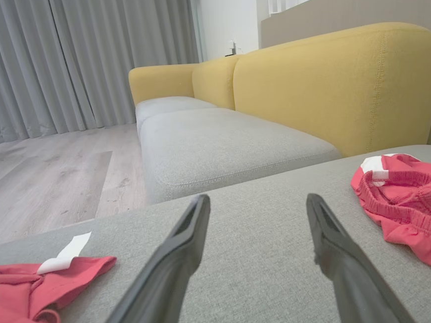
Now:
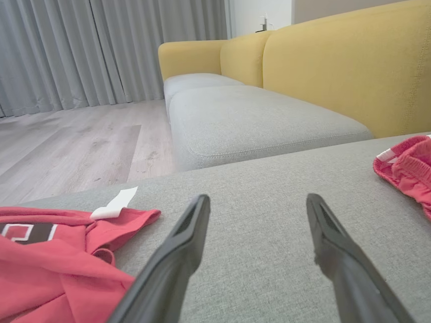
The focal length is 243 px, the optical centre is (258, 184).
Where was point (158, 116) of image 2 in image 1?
[130, 141]
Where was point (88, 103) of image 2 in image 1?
[56, 130]
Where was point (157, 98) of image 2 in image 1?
[129, 122]
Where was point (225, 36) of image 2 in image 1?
[196, 60]
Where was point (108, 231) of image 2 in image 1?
[56, 288]
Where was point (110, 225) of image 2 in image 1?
[59, 279]
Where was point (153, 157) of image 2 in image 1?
[125, 184]
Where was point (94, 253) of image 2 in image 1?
[36, 317]
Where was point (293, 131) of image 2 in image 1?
[263, 154]
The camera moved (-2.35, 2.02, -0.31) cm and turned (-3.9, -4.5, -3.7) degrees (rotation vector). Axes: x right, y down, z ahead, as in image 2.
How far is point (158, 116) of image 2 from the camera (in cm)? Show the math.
In image 1: (130, 141)
Lens distortion: small
With the camera's turn undone = (130, 141) rotated by (3.9, 4.5, 3.7) degrees = (155, 118)
Parallax in x = 155 - 158 = -3 px, too small to triangulate
Depth by eye ≈ 233.7 cm
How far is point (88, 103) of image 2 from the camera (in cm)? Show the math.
In image 1: (56, 130)
Lens distortion: too large to triangulate
Depth by eye ≈ 298.2 cm
